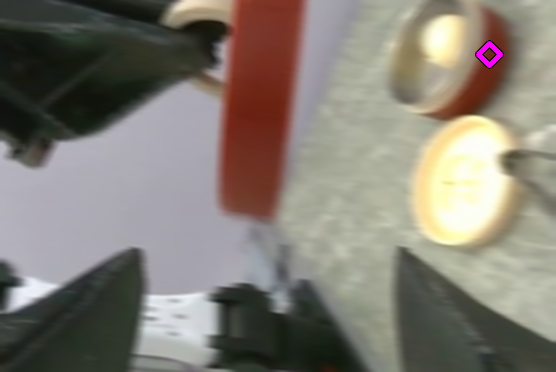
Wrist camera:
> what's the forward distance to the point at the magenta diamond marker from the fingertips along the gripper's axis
346 millimeters.
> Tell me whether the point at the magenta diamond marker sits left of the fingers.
No.
